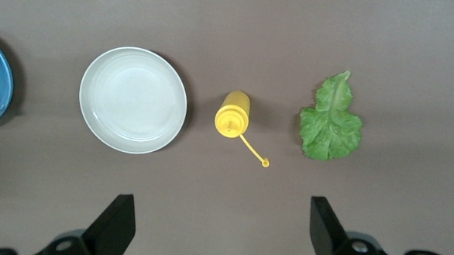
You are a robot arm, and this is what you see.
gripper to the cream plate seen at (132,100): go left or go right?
Left for the cream plate seen at (132,100).
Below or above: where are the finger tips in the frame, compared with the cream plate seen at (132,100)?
In the frame, the finger tips are below the cream plate seen at (132,100).
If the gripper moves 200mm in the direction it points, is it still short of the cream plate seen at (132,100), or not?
yes
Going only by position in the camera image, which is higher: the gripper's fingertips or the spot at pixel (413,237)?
The gripper's fingertips are higher in the camera image.
